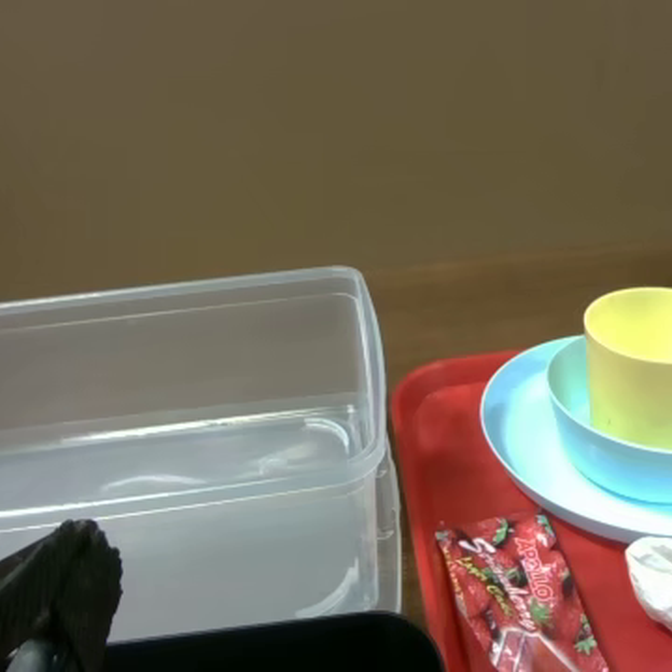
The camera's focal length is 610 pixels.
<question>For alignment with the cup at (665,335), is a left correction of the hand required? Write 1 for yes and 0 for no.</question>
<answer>0</answer>
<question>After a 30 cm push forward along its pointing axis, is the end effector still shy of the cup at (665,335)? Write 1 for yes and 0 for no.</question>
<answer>0</answer>
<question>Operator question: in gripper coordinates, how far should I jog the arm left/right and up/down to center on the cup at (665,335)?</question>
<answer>13.8 cm to the right / 6.9 cm down</answer>
